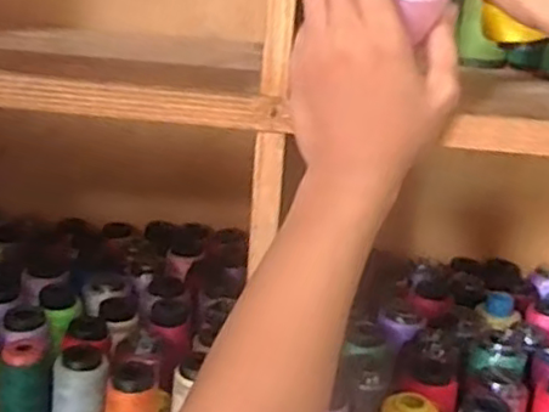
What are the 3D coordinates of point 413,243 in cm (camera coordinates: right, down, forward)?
(14.9, 3.9, 80.8)

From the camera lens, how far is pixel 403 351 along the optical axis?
2.068 ft

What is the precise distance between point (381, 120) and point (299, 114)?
0.051 metres

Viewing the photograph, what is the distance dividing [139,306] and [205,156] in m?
0.272

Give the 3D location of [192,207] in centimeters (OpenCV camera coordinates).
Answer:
(-10.0, 0.0, 87.6)

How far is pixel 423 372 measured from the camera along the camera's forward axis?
613 mm

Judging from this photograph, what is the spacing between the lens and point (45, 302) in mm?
624

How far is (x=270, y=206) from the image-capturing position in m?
0.475

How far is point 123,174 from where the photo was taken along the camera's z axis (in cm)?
84.6

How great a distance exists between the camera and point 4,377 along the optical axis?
53.1 cm

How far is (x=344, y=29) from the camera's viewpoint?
0.409m

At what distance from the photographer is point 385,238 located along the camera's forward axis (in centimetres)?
79.6

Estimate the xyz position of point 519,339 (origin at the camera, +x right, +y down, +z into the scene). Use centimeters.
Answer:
(20.3, 11.0, 63.2)

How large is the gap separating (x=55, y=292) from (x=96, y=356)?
0.110 meters

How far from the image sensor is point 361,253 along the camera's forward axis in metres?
0.403
